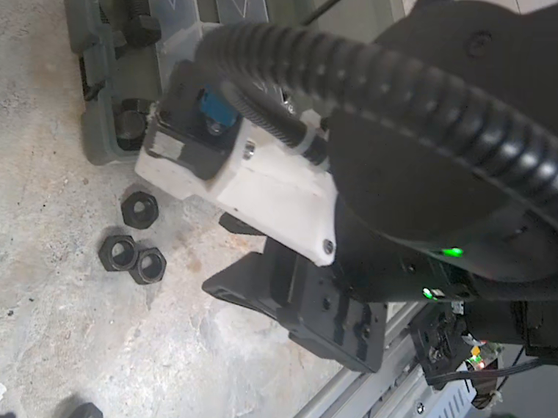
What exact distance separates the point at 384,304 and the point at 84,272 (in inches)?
6.90

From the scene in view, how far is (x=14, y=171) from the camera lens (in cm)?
27.3

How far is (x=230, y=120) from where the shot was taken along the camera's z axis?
0.187 metres

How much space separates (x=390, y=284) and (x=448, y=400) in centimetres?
37.6

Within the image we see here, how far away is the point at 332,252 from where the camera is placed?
21.9 cm

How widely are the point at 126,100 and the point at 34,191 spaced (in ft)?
0.260

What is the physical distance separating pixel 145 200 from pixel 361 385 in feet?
0.845

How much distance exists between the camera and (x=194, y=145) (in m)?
0.186

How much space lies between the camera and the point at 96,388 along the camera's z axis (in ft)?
0.973

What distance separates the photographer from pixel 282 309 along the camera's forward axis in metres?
0.222

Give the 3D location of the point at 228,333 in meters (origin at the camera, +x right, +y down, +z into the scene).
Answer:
(-0.038, 0.082, 0.365)

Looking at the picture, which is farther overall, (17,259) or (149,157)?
(17,259)

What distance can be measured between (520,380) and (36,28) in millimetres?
650

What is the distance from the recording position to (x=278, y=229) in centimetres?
20.9

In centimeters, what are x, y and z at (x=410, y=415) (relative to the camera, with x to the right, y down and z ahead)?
(12.2, 18.0, 49.6)

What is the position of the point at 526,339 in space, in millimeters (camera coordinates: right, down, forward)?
(240, 116, 511)

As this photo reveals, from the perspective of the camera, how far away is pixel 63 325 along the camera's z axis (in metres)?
0.286

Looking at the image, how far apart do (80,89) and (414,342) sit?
38.8 centimetres

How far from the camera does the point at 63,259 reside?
28.9cm
